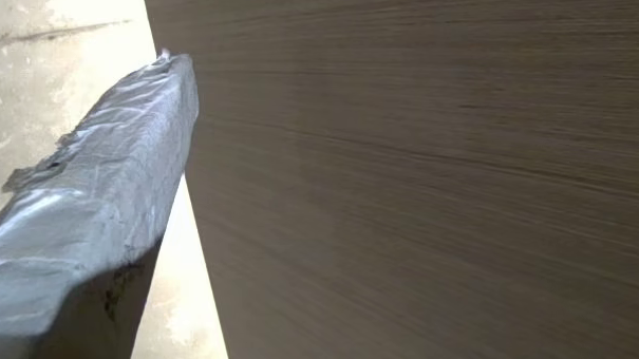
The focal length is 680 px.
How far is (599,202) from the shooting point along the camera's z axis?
0.389 feet

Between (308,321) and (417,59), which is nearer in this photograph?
(417,59)

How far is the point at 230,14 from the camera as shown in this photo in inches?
8.90

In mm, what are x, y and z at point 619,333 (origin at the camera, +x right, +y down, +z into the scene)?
(56, 29, 125)

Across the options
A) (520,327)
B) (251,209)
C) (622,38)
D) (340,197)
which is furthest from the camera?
(251,209)

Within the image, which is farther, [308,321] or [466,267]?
[308,321]

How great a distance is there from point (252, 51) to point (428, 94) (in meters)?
0.084

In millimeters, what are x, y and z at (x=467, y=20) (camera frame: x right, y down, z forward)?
(30, -32, 133)

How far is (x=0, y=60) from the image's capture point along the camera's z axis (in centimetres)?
48.0

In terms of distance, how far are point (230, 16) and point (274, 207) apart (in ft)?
0.216

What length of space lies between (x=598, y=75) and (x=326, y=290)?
132mm

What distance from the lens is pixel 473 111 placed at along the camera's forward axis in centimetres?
14.0

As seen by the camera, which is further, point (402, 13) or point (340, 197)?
point (340, 197)

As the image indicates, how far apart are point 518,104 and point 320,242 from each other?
4.00 inches

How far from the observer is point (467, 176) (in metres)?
0.148

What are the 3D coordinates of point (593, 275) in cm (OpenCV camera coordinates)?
(5.1, 1.8, 12.5)

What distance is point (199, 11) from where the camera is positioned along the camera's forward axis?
0.809ft

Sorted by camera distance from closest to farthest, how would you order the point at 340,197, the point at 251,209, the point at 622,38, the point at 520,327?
the point at 622,38, the point at 520,327, the point at 340,197, the point at 251,209

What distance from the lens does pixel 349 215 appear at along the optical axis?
7.77 inches

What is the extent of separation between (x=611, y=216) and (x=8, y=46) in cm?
45.8

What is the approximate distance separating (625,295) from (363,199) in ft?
0.268

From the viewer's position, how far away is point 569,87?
116 millimetres

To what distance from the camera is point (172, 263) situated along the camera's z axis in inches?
22.26
